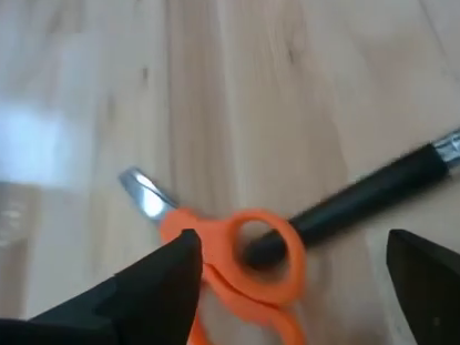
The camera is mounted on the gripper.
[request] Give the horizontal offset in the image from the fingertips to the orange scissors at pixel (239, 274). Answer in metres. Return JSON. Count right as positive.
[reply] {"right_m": -0.020}
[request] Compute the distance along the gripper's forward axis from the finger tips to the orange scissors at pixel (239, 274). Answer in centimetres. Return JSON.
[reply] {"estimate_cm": 0.8}
